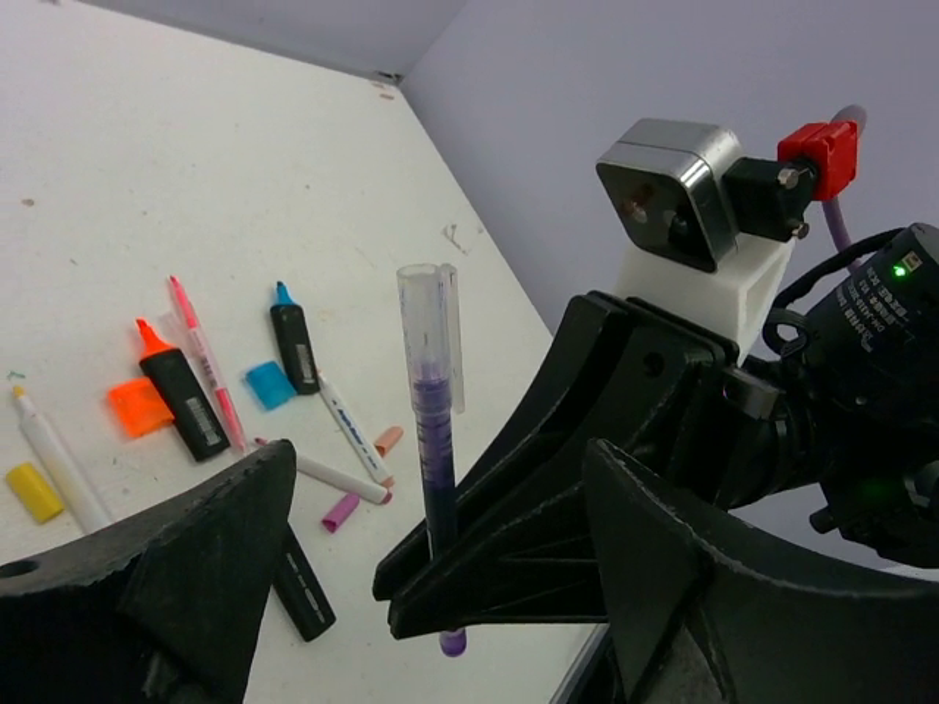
With pixel columns counted from the left edge, is the blue cap @ (269,382)'s column minus the centre column negative or positive?
=> negative
Viewed upside down, would the blue cap @ (269,382) look higher in the photo than the lilac cap @ (341,512)?
=> no
